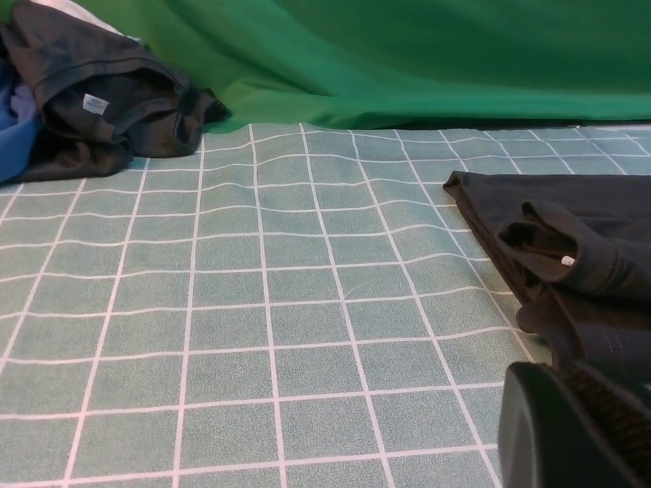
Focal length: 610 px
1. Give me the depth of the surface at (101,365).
~32.6cm
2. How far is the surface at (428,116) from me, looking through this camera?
~61.1cm
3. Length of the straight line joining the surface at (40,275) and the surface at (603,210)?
~40.5cm
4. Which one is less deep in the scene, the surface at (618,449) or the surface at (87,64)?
The surface at (618,449)
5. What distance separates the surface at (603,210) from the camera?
~47.1cm
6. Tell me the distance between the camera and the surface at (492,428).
~30.0cm
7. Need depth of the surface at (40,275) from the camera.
~39.2cm
